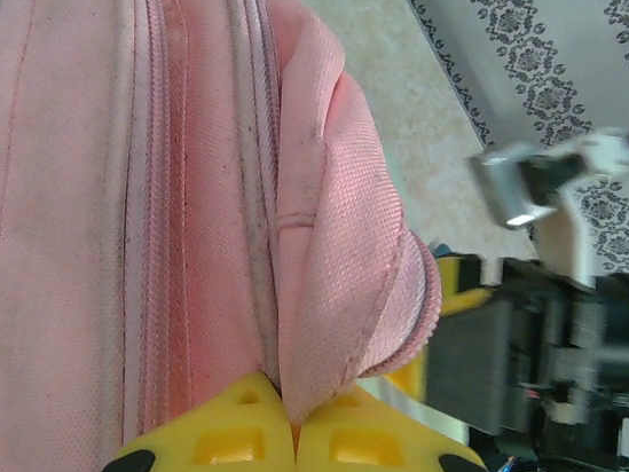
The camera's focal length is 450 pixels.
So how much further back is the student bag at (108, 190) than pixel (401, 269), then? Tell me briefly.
The gap is 26 mm.
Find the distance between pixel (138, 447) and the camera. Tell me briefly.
64 mm, roughly.
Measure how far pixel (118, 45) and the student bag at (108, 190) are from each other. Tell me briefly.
Estimated: 40 mm.
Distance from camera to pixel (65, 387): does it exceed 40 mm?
Yep
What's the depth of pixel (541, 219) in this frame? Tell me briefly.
It's 216 mm away.
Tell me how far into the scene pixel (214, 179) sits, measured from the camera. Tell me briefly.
Approximately 109 mm.
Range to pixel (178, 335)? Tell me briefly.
Pixel (178, 335) sits about 106 mm away.
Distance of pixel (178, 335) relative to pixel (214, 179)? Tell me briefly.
Close to 39 mm.
